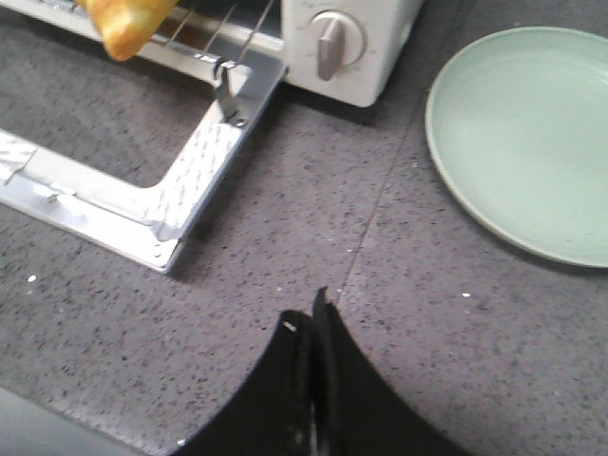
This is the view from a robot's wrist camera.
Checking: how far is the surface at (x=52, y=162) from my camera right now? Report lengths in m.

approx. 0.290 m

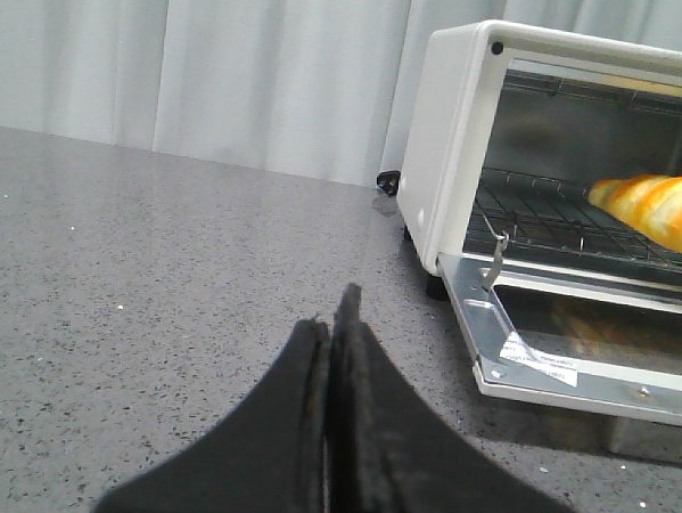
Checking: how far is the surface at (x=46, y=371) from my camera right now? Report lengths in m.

approx. 0.276 m

